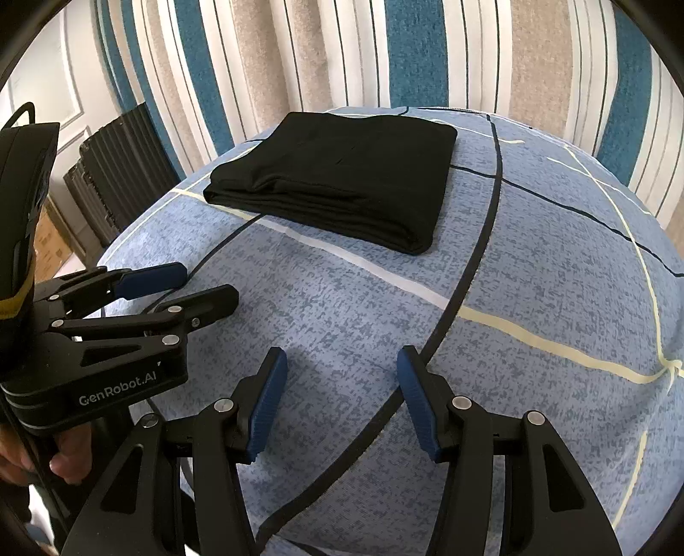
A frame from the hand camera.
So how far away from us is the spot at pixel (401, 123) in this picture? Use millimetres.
Around 238 mm
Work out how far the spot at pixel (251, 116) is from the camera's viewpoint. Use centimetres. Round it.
Around 61 cm
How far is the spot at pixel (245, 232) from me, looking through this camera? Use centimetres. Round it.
Around 19 cm
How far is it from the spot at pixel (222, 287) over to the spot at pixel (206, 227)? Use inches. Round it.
Around 4 in
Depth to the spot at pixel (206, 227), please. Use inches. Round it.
Around 8 in
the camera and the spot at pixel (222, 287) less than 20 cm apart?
Yes
